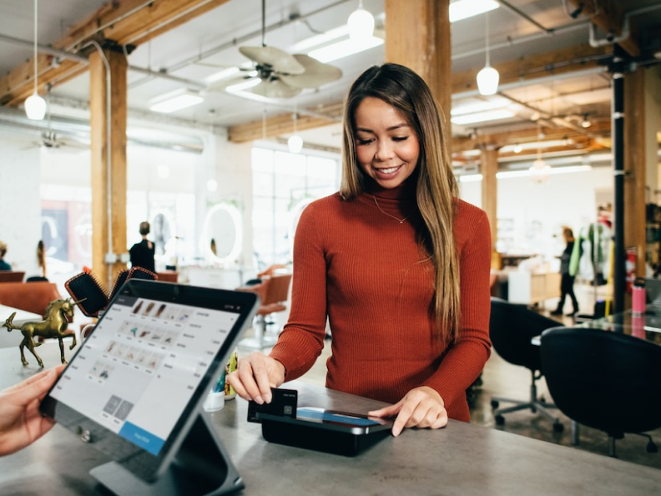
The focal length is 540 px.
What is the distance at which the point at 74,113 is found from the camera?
1034cm

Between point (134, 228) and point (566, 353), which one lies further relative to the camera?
point (134, 228)

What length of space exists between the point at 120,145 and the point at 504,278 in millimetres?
7134

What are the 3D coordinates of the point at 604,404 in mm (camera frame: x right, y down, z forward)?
(1305, 745, 2598)

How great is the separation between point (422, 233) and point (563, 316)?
30.5 feet

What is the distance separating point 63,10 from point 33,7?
31 cm

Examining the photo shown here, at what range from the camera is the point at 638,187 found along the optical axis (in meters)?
6.94

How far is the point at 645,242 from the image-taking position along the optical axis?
7.37m

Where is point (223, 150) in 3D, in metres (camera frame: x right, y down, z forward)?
(-2.45, -2.22, 12.43)

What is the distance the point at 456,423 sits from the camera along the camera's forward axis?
3.52 ft

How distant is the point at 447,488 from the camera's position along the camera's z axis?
2.54 ft

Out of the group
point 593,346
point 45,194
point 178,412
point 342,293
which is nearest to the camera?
point 178,412

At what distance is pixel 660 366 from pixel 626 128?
540 cm

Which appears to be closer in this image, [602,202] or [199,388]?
[199,388]

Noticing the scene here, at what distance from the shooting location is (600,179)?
1542cm

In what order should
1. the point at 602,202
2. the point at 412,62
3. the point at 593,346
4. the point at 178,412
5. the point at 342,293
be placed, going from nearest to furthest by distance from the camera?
the point at 178,412 < the point at 342,293 < the point at 593,346 < the point at 412,62 < the point at 602,202

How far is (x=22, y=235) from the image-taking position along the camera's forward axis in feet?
31.5

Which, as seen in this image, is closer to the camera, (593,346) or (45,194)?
(593,346)

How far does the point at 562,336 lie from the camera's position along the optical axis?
2.71 m

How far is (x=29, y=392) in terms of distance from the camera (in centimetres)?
82

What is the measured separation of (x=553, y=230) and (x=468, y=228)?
16.2 m

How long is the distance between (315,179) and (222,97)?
5.70 meters

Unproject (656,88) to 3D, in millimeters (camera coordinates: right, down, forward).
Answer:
(4743, -2314, 7944)
